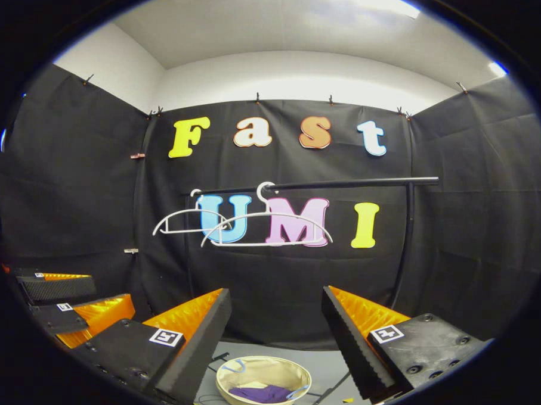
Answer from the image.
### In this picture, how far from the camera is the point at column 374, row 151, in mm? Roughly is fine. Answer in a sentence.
The point at column 374, row 151 lies at roughly 1042 mm from the camera.

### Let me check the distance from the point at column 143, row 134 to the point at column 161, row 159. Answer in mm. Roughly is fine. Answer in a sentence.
The point at column 143, row 134 and the point at column 161, row 159 sit about 315 mm from each other.

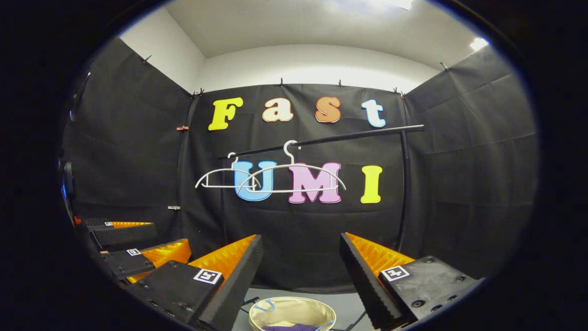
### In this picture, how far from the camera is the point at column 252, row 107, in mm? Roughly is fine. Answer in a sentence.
The point at column 252, row 107 lies at roughly 1159 mm from the camera.

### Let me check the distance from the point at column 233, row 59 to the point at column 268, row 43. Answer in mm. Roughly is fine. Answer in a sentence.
The point at column 233, row 59 and the point at column 268, row 43 sit about 577 mm from each other.

